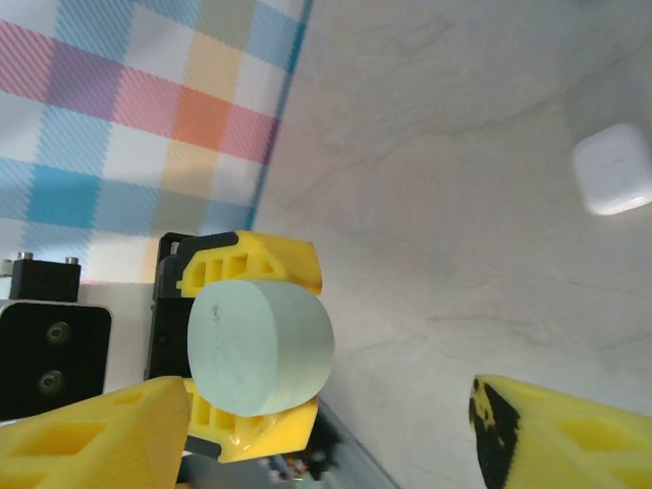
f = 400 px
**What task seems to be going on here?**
One gripper is holding a pale rounded object near another open gripper, perhaps to hand it over.

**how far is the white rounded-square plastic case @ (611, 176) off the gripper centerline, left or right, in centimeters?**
right by 19 cm

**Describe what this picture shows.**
A close view over a light marbled surface shows a pale, thick rounded object held between yellow gripper fingers, with another gripper's yellow fingers open in front, a checked cloth to one side and a small white case on the other.

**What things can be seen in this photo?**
There are yellow gripper fingers, a pale rounded object, a white rounded-square case, a checked cloth and a light marbled surface.

